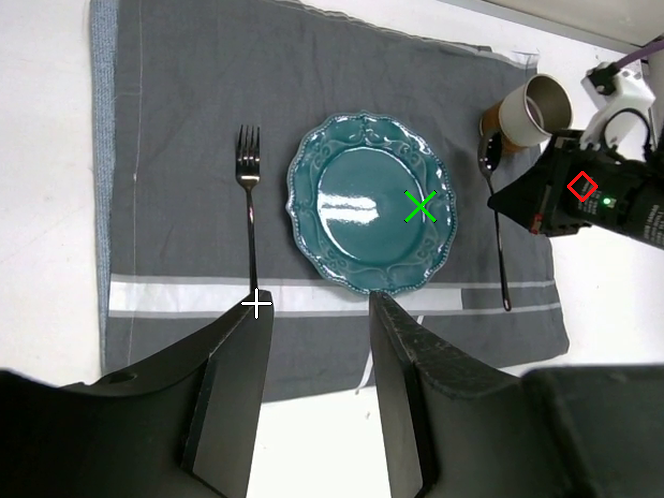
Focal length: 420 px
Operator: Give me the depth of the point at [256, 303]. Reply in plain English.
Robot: The point at [256, 303] is at a depth of 0.126m.
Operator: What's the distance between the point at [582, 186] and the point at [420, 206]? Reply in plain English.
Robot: The segment joining the point at [582, 186] and the point at [420, 206] has a length of 0.170m.
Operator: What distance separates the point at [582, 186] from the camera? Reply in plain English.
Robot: The camera is separated from the point at [582, 186] by 0.366m.
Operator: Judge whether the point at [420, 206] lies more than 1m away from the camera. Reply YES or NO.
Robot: NO
